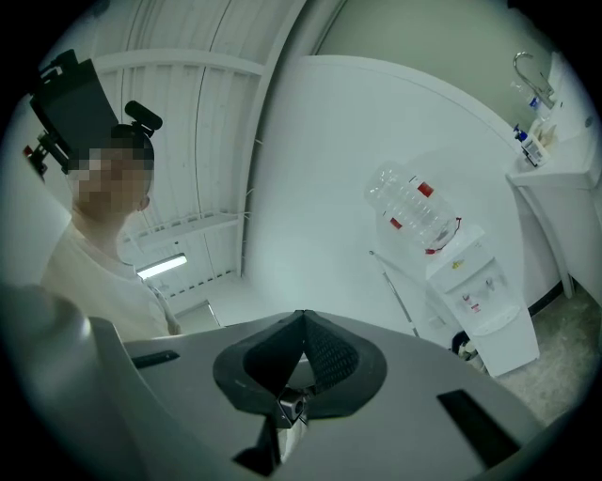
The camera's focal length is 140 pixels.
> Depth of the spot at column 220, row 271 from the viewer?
approximately 2.98 meters
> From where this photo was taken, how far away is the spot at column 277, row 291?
approximately 2.20 meters
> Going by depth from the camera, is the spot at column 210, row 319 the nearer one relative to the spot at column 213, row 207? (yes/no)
no
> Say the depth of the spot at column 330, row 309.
approximately 1.40 meters
